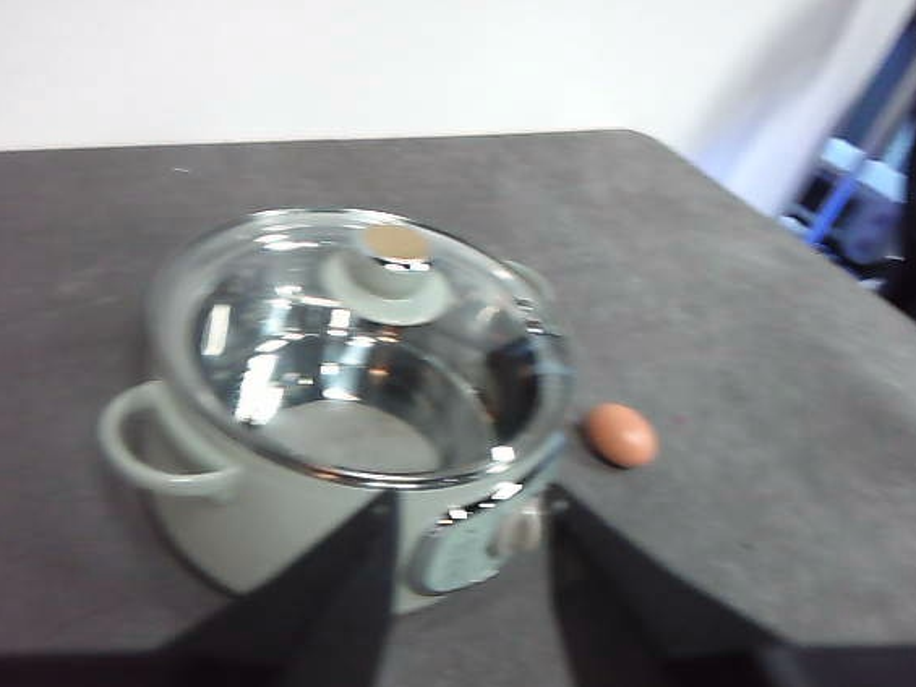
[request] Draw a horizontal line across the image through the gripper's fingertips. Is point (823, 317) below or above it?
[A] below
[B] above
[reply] B
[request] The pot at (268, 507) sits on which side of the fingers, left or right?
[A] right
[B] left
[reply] B
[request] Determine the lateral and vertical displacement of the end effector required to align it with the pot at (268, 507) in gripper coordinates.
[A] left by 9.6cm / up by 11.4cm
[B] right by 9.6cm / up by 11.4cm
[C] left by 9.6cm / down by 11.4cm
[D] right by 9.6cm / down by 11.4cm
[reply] C
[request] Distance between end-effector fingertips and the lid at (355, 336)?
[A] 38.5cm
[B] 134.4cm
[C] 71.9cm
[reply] A
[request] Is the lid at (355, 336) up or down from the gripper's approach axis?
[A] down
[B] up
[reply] A
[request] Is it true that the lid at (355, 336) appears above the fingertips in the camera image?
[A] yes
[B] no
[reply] A
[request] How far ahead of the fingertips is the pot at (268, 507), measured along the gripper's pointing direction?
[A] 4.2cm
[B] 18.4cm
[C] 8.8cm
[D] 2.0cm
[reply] B
